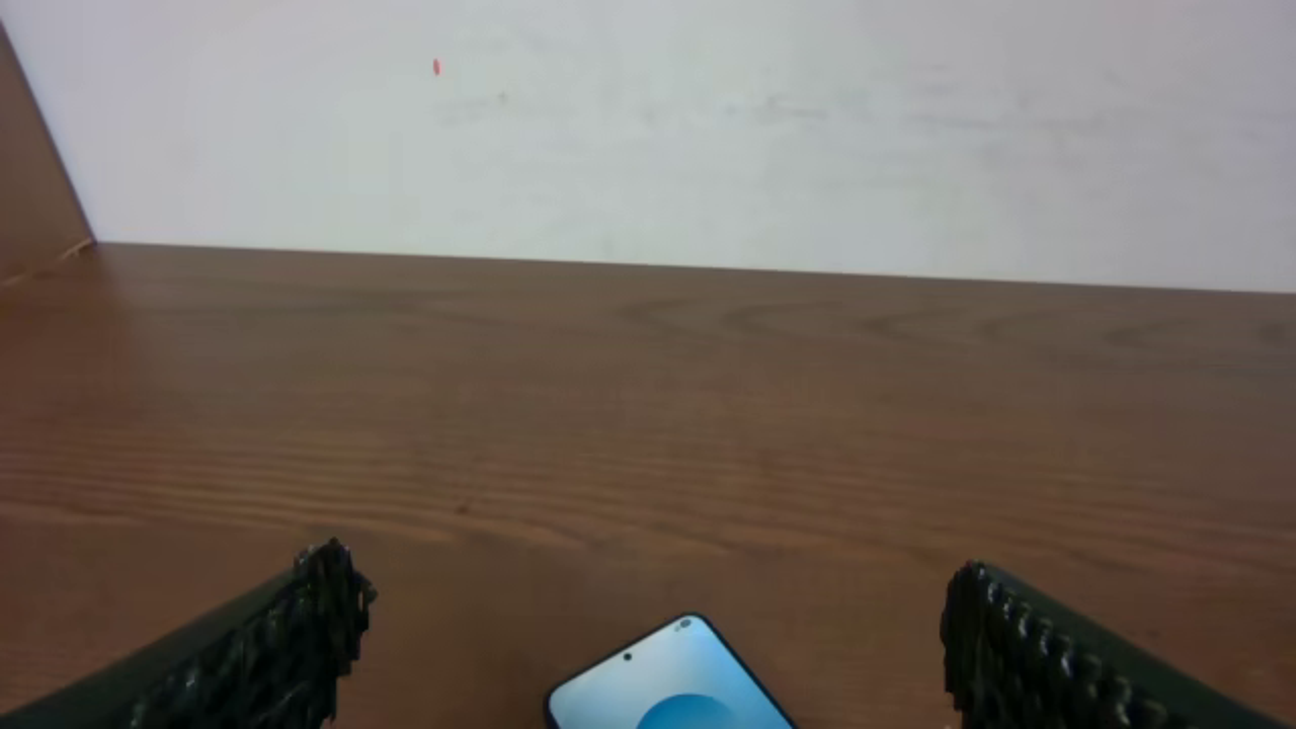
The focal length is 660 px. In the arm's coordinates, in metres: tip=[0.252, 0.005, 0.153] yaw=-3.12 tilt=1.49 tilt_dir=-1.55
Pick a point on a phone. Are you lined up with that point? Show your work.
Phone: pixel (673, 681)
Spot straight below the gripper: below the image
Offset right in the image ≈ 0.014 m
Offset up in the image ≈ 0.090 m
Image right, in the arm's axes = (cos(yaw), sin(yaw)) = (cos(-3.12), sin(-3.12)) = (-1.000, -0.022)
Image up, in the arm's axes = (-sin(yaw), cos(yaw)) = (0.022, -1.000)
Move = offset right × image right + offset up × image up = 0.014 × (-1.000, -0.022) + 0.090 × (0.022, -1.000) = (-0.012, -0.090) m
Goal = tip + move = (0.252, 0.005) + (-0.012, -0.090) = (0.240, -0.085) m
Length of the move = √((-0.012)² + (-0.090)²) = 0.091 m
Lined up (within 0.02 m)? 0.091 ≥ 0.02, so no
